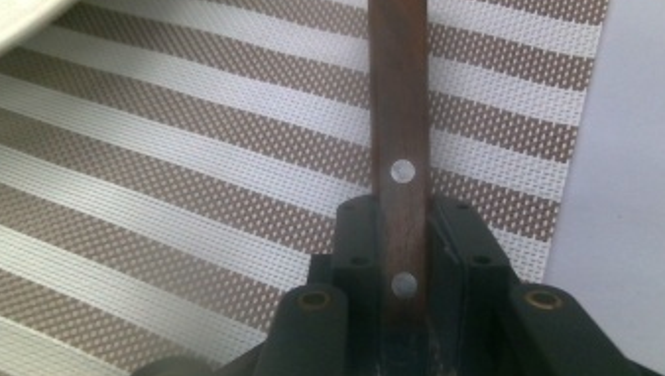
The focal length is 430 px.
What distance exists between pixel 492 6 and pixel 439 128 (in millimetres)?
43

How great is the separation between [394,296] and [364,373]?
0.052 ft

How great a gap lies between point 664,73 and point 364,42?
0.278 feet

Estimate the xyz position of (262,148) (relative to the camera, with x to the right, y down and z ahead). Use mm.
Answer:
(-20, -11, 126)

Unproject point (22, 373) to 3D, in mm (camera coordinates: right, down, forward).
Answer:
(-83, 50, 119)

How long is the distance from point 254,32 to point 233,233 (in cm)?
6.5

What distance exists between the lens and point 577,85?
0.116 m

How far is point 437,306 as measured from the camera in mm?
79

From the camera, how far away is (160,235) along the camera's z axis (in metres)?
0.124

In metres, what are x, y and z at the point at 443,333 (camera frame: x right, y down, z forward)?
(0.021, 0.027, 0.076)

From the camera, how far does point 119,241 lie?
0.411ft

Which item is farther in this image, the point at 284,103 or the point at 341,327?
the point at 284,103

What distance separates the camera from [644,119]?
110 mm

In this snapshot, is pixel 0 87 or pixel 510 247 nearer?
pixel 510 247

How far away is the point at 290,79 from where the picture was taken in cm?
13.2

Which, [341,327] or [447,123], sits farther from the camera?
[447,123]

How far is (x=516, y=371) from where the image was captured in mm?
62

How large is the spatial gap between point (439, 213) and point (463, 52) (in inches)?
2.45

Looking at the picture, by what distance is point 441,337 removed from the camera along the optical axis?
0.077 m

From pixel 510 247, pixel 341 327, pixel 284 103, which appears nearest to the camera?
pixel 341 327

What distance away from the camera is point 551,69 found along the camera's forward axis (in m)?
0.119

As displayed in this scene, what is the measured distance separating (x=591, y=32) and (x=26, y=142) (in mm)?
174

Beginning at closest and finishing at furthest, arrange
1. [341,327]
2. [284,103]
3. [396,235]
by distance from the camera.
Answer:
[341,327], [396,235], [284,103]
